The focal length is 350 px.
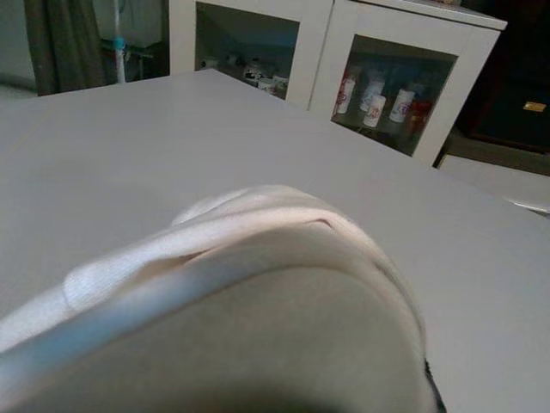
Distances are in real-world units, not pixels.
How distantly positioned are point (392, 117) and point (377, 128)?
0.052m

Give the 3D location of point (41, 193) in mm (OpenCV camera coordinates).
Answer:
(-233, -9, 344)

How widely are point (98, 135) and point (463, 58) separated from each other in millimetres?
854

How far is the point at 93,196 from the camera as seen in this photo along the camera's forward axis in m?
0.355

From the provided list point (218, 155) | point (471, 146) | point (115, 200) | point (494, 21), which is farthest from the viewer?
point (471, 146)

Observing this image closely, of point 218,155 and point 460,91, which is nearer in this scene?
point 218,155

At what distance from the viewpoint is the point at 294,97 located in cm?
96.1

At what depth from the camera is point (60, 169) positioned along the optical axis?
15.01 inches

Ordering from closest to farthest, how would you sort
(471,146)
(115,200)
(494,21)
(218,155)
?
(115,200), (218,155), (494,21), (471,146)

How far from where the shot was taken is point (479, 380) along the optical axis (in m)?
0.264

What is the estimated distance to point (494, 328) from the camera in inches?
12.14

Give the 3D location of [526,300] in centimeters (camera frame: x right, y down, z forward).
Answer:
(24.9, 9.8, 34.4)

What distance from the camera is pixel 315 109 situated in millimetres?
979

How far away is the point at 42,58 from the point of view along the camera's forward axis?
1179mm

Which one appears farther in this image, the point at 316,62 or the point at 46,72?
the point at 46,72

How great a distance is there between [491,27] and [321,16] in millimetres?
401

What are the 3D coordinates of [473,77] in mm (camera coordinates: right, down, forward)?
(510, -319, 891)

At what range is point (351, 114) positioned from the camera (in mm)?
1039

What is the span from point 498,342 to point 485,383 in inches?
1.90

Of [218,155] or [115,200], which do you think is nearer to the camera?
[115,200]

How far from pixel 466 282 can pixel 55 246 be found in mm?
386

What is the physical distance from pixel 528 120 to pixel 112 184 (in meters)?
1.108

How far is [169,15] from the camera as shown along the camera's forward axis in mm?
890
